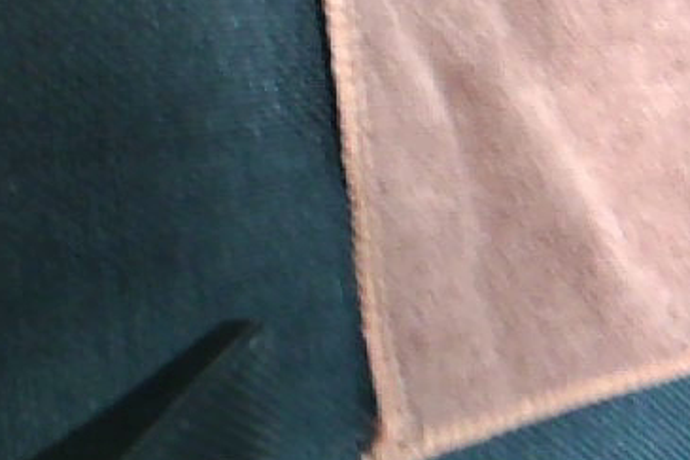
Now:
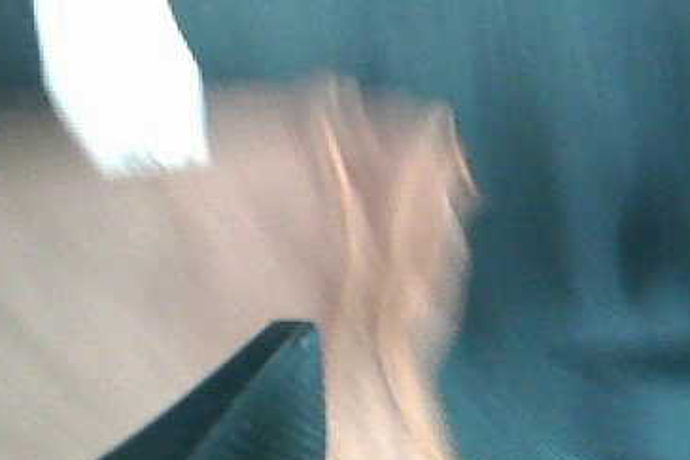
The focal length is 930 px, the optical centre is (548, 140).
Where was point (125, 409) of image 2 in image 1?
out of view
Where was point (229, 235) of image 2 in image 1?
out of view
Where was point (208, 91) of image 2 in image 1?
out of view
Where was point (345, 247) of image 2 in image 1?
out of view
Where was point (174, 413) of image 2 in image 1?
on the gripper
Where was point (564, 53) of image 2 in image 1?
out of view
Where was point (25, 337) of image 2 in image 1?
out of view
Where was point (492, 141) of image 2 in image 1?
out of view
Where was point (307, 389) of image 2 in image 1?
on the gripper
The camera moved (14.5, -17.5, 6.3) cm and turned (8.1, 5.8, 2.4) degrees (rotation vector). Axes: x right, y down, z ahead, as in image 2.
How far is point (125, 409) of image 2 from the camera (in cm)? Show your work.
Same point in image 1: out of view, so can't triangulate
Estimated depth: about 21.6 cm
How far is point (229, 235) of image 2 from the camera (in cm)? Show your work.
Same point in image 1: out of view, so can't triangulate
Estimated depth: about 23.9 cm
